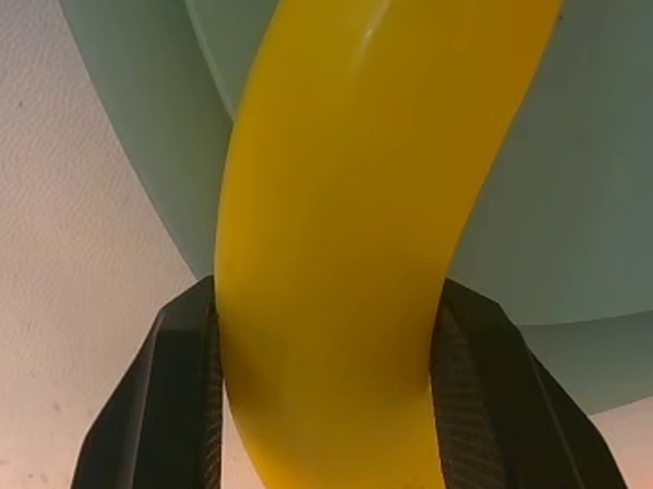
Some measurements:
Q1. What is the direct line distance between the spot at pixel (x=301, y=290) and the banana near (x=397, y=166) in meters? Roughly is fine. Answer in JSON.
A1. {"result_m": 0.02}

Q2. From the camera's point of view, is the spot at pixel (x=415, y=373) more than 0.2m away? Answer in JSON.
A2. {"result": false}

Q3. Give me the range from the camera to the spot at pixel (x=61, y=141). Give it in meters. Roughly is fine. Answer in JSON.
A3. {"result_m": 0.12}

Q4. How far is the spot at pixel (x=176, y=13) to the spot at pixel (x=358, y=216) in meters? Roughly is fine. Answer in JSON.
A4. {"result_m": 0.04}

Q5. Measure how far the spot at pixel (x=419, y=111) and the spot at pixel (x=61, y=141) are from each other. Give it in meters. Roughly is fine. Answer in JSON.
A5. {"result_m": 0.06}

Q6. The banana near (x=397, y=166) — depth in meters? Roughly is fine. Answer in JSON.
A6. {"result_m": 0.10}

